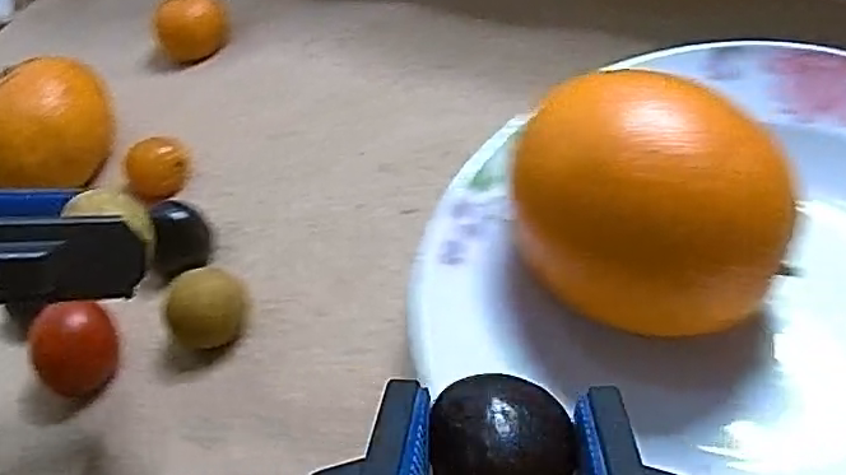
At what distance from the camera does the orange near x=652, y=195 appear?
6.8 inches
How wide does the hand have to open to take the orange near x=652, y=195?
2.7 inches
